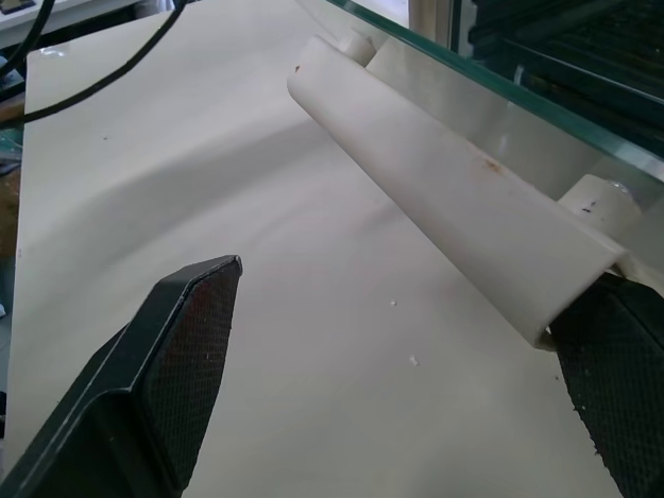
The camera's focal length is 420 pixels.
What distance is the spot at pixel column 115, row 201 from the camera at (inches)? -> About 13.1 inches from the camera.
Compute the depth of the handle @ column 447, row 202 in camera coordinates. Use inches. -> About 3.7 inches from the camera.
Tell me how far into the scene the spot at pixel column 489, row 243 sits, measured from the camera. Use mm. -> About 85 millimetres from the camera.
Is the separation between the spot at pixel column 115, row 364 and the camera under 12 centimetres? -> Yes
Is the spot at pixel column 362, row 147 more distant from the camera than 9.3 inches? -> No
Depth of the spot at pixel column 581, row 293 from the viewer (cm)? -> That's 7.5 centimetres.
